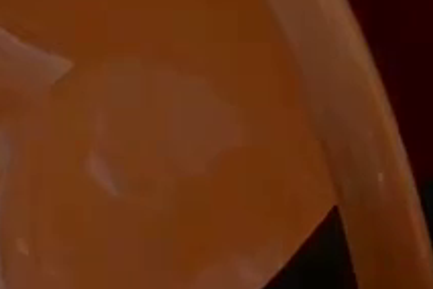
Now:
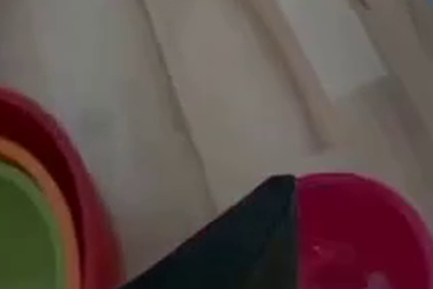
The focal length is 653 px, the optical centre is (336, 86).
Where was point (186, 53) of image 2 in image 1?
out of view
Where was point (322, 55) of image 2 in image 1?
out of view
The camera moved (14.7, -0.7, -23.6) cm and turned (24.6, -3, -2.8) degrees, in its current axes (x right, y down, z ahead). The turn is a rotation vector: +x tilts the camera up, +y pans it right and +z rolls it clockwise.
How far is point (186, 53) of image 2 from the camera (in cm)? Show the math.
Match in image 1: out of view, so can't triangulate
Estimated depth ≈ 48.2 cm
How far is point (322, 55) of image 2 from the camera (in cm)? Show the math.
Match in image 1: out of view, so can't triangulate
Estimated depth ≈ 44.7 cm
